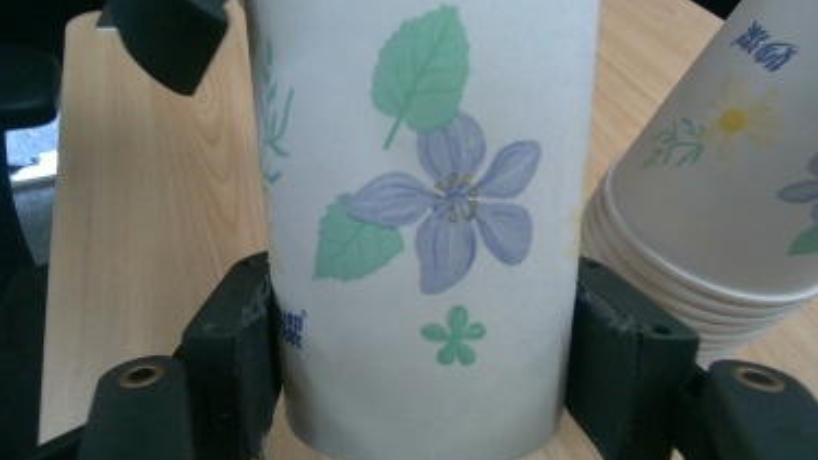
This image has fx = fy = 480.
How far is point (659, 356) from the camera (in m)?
0.07
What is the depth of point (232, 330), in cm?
6.9
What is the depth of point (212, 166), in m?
0.31
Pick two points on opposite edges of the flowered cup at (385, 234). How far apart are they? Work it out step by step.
Physical size ≈ 4.8 cm
Edge pixels: (269, 234), (576, 234)
Apparent size = 576 − 269 = 307 px
